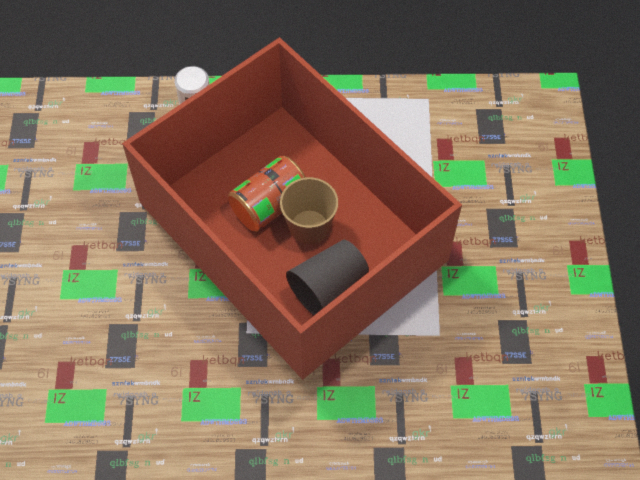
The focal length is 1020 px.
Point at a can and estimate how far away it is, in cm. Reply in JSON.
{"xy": [264, 193], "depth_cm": 156.2}
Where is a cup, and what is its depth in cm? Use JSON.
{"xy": [309, 209], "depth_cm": 162.3}
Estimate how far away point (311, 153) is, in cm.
168.3
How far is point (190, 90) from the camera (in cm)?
158.3
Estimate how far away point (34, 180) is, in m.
1.661
